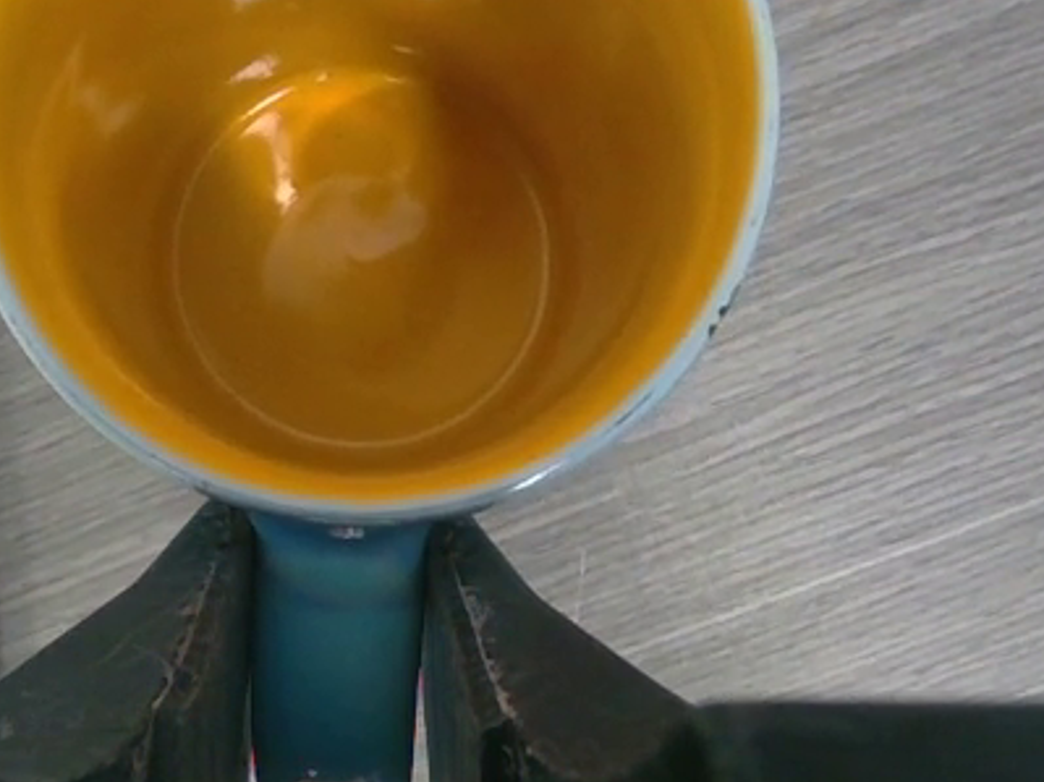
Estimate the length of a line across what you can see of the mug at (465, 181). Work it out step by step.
Physical size ≈ 7.4 cm
Edge pixels: (64, 396), (768, 20)
Apparent size = √((768 - 64)² + (396 - 20)²) = 798 px
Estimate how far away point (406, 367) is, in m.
0.15
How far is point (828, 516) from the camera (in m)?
0.23
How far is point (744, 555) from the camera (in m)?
0.23
